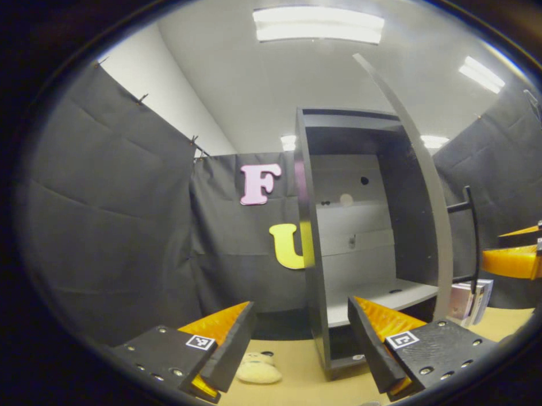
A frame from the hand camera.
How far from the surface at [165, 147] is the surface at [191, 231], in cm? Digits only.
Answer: 61.8
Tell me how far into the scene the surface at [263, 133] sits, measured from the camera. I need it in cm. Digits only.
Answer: 260.2
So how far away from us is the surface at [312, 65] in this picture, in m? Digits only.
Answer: 1.355
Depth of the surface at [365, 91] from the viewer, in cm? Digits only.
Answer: 159.2
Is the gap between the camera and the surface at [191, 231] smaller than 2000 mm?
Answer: Yes
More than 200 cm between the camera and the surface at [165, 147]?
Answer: No
